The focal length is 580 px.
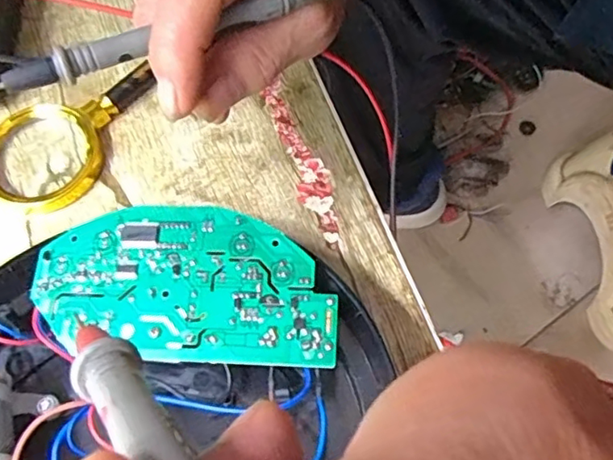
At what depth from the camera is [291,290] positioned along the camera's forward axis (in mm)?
265

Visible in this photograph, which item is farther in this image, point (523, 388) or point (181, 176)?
point (181, 176)

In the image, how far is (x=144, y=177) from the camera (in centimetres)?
34.3

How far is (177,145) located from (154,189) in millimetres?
31

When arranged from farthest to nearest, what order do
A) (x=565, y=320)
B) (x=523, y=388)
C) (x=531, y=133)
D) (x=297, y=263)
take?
(x=531, y=133), (x=565, y=320), (x=297, y=263), (x=523, y=388)

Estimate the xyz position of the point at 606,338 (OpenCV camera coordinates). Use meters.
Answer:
(0.392, 0.142, 0.770)

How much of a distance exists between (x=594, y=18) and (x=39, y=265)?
0.430m

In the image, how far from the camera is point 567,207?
0.859 meters

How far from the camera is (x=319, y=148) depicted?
0.349m

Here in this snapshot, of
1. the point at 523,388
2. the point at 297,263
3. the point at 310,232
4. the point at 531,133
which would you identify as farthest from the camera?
the point at 531,133

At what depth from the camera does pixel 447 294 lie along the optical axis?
0.800 m

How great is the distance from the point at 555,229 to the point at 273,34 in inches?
28.61

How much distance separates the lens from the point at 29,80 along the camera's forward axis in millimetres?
204

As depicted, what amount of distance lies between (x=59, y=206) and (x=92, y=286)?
0.083 m

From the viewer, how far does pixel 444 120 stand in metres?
0.928

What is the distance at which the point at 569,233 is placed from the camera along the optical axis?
0.846m

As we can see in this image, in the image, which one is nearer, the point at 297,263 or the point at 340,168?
the point at 297,263

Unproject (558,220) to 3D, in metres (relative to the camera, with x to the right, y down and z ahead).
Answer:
(0.366, -0.014, 0.855)

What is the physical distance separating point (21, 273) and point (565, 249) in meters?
0.751

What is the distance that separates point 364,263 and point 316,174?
0.202 feet

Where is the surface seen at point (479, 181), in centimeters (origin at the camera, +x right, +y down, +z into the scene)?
(26.0, -7.2, 88.2)

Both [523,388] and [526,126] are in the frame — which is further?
[526,126]

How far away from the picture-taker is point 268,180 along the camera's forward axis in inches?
13.41
